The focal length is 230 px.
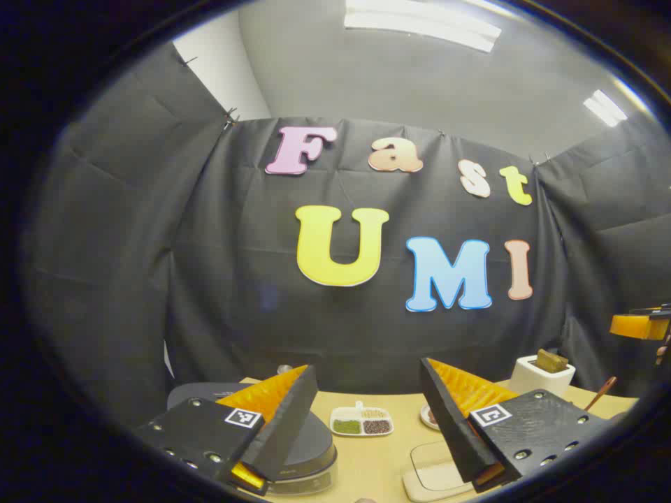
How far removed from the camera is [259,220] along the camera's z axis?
876mm

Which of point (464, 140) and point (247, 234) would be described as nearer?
point (247, 234)

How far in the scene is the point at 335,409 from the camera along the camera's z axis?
555mm

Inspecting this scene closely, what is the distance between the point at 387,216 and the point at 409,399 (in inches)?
31.89

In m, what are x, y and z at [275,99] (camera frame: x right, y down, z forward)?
(-0.895, -2.285, 2.253)

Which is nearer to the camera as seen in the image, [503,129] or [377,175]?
[377,175]

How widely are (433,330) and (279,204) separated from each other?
85.2 cm

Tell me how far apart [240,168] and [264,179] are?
0.536 ft

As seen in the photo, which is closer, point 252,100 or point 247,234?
point 247,234

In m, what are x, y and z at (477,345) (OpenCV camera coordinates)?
(0.586, 0.458, 0.723)

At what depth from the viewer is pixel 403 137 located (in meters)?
1.02

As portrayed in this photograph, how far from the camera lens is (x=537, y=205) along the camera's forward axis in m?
0.83

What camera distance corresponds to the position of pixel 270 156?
0.98 m

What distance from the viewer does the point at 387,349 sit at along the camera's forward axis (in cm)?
75.3

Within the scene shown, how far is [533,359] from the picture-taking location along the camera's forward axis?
0.44 metres

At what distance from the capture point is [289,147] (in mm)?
1001

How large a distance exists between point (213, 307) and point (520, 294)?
1.31 m
